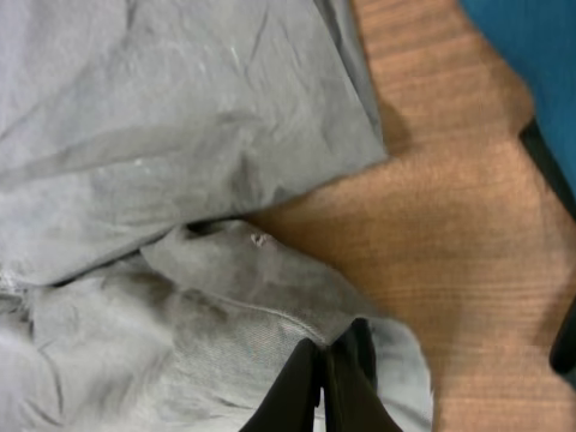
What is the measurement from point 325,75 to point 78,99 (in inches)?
5.98

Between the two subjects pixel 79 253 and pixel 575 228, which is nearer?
pixel 575 228

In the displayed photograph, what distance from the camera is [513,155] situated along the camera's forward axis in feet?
0.535

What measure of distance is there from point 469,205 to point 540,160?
0.035 meters

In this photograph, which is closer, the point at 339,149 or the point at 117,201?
the point at 339,149

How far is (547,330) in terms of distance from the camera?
167mm

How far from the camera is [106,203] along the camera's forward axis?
238mm

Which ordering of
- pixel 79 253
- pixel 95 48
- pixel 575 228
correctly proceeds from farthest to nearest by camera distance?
pixel 79 253 > pixel 95 48 > pixel 575 228

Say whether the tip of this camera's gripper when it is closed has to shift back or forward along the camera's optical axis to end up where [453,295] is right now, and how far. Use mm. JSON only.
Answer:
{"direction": "forward", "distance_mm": 88}

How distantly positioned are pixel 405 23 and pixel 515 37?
0.049m

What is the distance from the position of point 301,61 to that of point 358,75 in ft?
0.095

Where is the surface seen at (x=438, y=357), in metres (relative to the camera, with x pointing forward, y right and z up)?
(0.189, 0.076, -0.071)

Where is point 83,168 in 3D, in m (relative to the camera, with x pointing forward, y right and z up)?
(0.245, -0.123, 0.029)

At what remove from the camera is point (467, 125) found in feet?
0.555

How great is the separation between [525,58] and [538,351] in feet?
0.425

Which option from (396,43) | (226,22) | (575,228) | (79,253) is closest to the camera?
(575,228)

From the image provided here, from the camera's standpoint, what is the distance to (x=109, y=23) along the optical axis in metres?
0.228

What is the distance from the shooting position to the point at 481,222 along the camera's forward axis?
172mm

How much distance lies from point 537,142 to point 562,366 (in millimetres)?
96

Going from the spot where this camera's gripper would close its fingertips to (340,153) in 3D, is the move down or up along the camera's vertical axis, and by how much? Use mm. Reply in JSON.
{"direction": "up", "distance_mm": 66}

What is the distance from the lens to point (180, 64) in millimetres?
213

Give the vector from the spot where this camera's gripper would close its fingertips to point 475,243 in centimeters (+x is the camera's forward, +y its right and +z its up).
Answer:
(8.0, 8.0, 2.2)

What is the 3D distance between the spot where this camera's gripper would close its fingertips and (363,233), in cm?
11.0

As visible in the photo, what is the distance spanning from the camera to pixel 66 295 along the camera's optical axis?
25.7cm

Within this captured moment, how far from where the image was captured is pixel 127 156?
231mm

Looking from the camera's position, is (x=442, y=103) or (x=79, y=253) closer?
(x=442, y=103)

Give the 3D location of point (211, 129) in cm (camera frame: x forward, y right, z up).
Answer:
(20.7, -3.9, 4.5)
